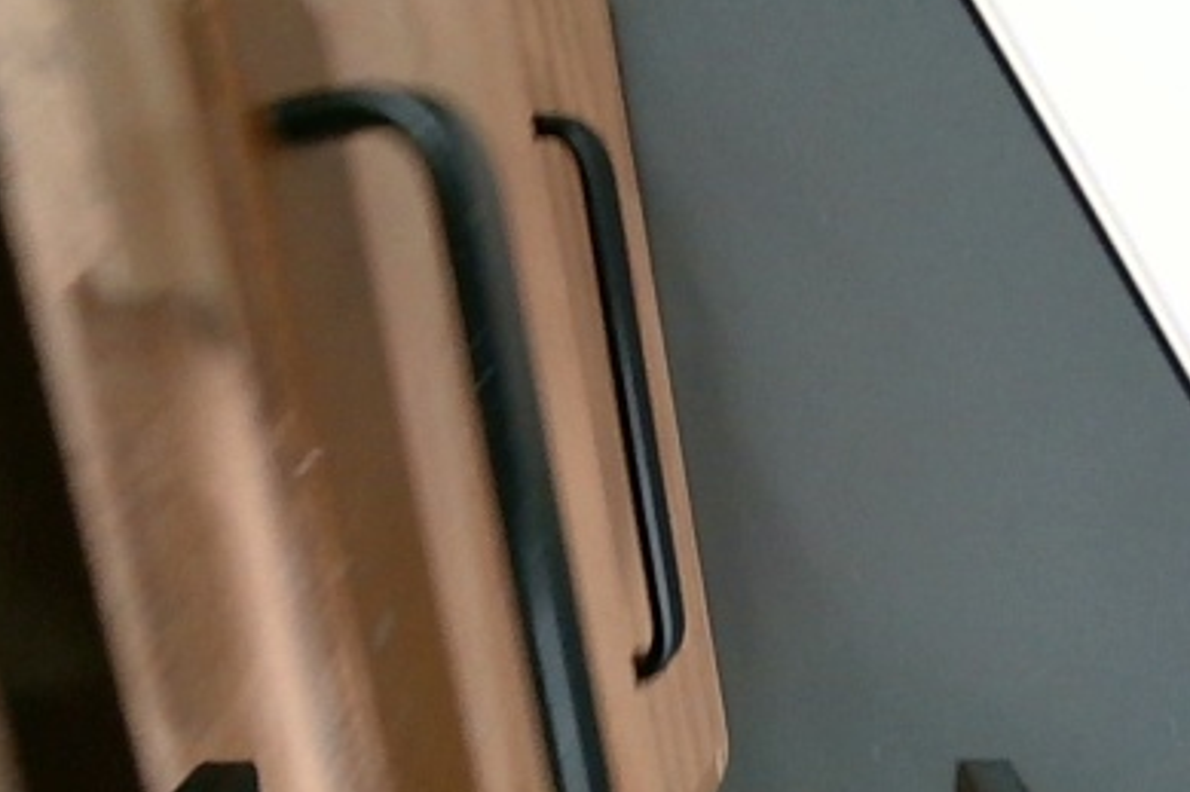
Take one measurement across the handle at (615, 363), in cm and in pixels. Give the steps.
Physical span ≈ 17.0 cm
Edge pixels: (569, 118), (671, 662)
Apparent span = √((671 - 569)² + (662 - 118)²) = 553 px
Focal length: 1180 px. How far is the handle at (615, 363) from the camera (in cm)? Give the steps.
Depth = focal length · physical span / apparent span = 1180 · 17.0 / 553 = 36.3 cm
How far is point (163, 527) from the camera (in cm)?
16.6
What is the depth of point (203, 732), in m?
0.168
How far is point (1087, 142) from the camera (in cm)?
40.8
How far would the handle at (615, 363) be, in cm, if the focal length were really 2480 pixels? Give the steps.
Depth = focal length · physical span / apparent span = 2480 · 17.0 / 553 = 76.2 cm
